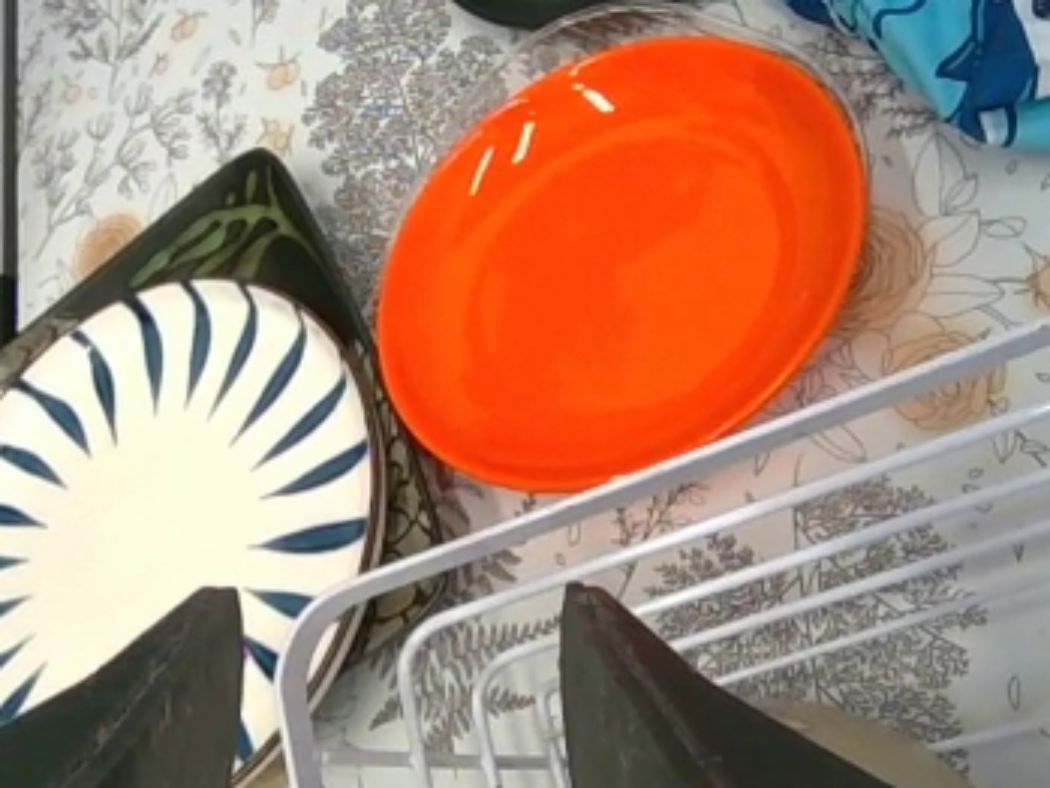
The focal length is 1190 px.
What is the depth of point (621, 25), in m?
0.392
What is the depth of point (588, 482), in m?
0.318
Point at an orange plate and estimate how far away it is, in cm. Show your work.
Location: (627, 260)
Edge pixels: (382, 360), (862, 158)
Size in the image = √((862 - 382)² + (360 - 158)²) = 521 px
Real size ≈ 14.9 cm
Distance = focal length · real size / size in the image = 1190 · 14.9 / 521 = 34.0 cm
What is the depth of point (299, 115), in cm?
46.1
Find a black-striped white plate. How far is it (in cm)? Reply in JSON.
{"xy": [185, 449], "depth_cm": 41.9}
